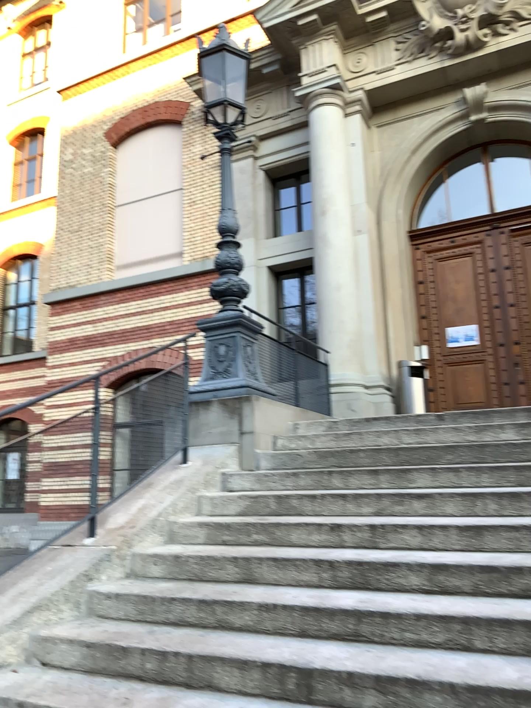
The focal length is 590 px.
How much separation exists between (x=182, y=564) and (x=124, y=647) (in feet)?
2.36

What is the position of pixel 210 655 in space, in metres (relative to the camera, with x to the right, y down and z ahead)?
(-0.22, 1.26, 2.39)

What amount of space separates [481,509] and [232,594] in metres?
1.40

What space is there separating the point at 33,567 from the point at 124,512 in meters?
0.69

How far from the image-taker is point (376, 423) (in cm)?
498

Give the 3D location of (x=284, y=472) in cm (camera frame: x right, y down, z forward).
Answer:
(14, 89, 414)

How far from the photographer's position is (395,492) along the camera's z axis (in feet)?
11.5

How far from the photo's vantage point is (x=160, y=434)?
4117 mm

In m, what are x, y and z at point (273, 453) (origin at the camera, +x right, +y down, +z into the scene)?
(0.07, 0.83, 4.55)

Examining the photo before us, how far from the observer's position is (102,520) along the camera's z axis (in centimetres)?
360

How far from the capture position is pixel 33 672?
2.53 meters

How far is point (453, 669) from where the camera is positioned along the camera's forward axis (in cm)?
208

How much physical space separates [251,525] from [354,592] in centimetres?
88

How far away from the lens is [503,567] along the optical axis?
2572mm

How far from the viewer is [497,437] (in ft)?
13.2

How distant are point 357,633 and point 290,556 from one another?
710 millimetres

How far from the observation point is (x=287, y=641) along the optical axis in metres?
2.44
